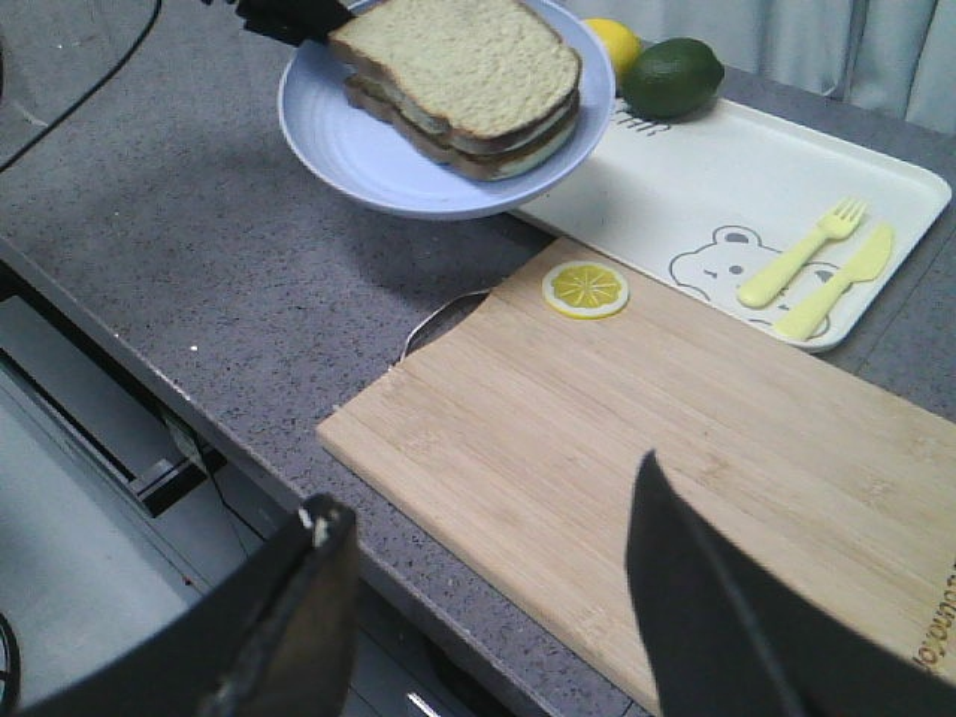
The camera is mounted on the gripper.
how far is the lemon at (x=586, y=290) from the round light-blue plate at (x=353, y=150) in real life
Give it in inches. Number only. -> 7.3
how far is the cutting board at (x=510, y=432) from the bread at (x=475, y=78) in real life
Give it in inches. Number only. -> 9.0
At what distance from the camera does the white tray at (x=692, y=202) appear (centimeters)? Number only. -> 59.5
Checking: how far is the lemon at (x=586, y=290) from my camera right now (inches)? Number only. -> 19.4
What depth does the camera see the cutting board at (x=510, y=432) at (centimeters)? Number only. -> 41.4
